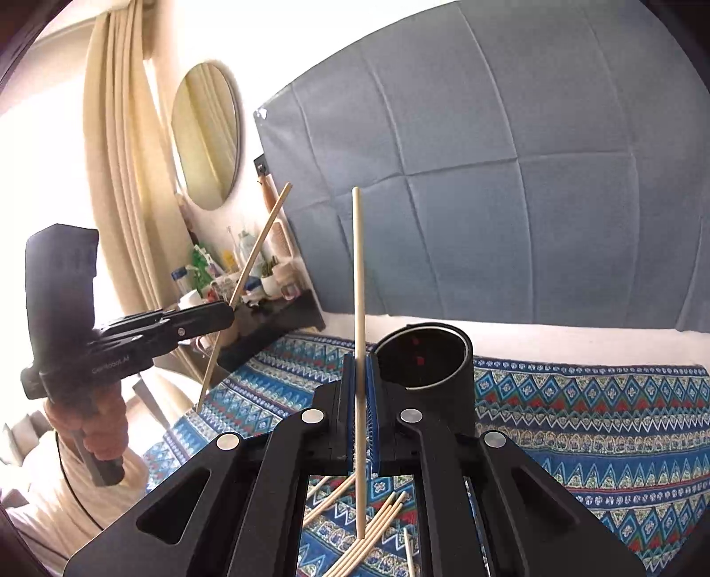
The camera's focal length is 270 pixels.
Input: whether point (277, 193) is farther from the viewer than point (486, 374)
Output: yes
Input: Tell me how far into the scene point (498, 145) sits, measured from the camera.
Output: about 339 millimetres
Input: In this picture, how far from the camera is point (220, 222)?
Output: about 938 millimetres
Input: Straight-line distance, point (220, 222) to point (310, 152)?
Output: about 563 millimetres
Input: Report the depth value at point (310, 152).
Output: about 564 millimetres
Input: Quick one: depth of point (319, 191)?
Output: about 609 millimetres
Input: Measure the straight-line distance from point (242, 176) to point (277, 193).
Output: about 169 millimetres
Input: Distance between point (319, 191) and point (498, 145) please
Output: about 412 millimetres
